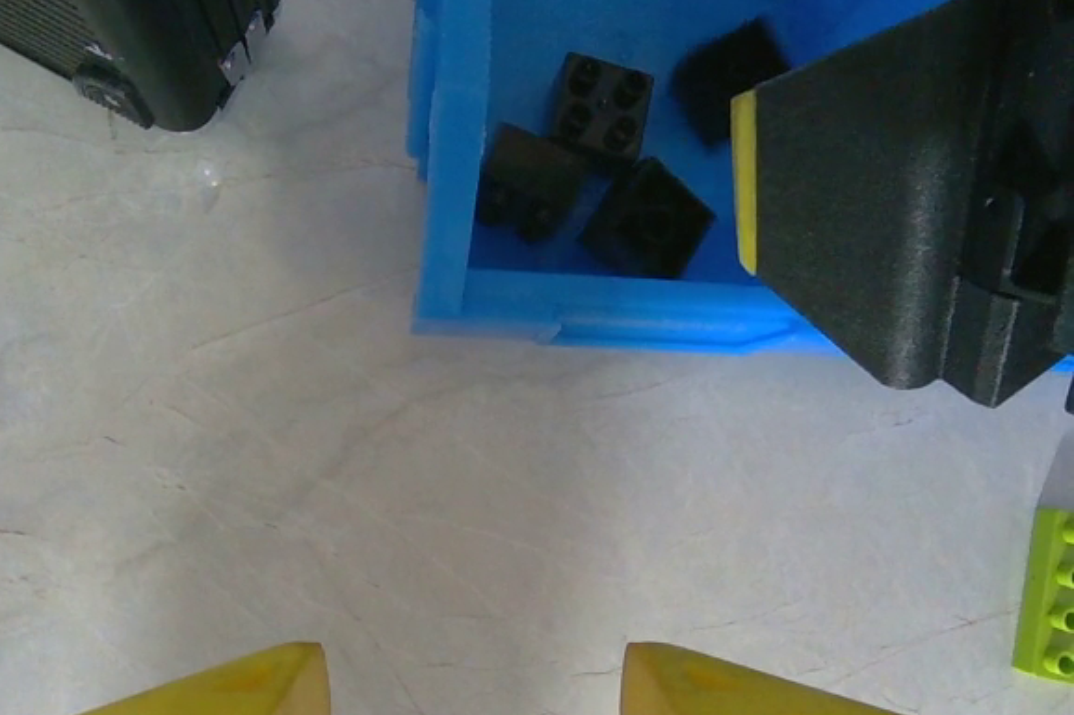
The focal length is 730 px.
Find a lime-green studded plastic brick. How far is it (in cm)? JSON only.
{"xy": [1043, 654], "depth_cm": 26.9}
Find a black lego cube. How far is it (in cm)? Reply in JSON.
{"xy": [647, 229], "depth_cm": 24.6}
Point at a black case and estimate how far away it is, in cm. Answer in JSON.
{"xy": [155, 38], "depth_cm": 18.3}
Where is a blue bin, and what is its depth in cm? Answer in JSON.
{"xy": [502, 84], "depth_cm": 26.4}
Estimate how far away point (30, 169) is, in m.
0.243
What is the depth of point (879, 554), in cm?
27.3
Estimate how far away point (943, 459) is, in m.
0.279
